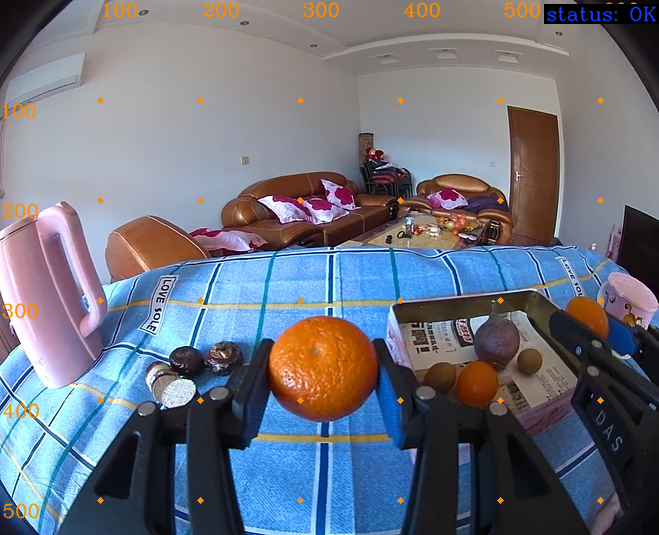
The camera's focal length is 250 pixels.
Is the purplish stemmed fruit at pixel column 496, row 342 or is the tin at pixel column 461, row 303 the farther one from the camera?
The tin
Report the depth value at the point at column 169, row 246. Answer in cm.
91.2 centimetres
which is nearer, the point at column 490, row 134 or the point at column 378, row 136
The point at column 490, row 134
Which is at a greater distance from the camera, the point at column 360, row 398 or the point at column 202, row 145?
The point at column 202, row 145
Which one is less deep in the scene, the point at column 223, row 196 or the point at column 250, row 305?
The point at column 250, row 305
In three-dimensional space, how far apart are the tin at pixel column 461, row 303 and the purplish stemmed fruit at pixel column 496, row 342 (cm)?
6.8 centimetres
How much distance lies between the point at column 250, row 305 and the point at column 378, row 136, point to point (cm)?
449.5 centimetres
